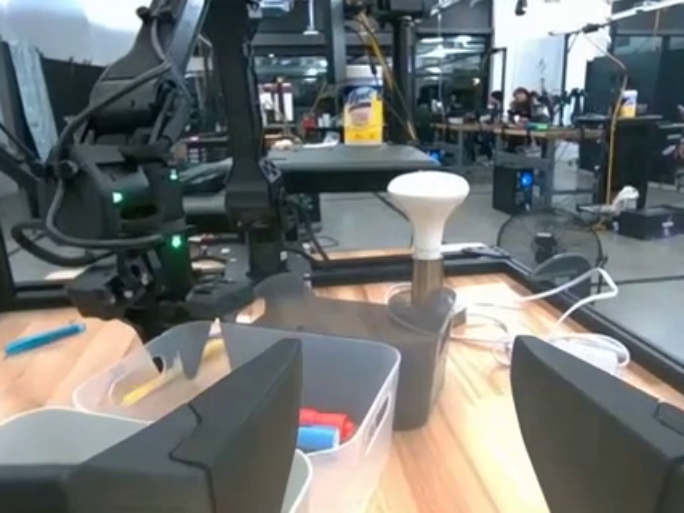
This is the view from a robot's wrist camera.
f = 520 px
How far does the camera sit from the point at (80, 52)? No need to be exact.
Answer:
Depth: 526 cm.
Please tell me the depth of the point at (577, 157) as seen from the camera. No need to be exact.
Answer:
Close to 520 cm.
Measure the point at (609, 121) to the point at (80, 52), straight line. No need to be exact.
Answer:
I'd say 500 cm.
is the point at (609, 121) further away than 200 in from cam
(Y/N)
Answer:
N
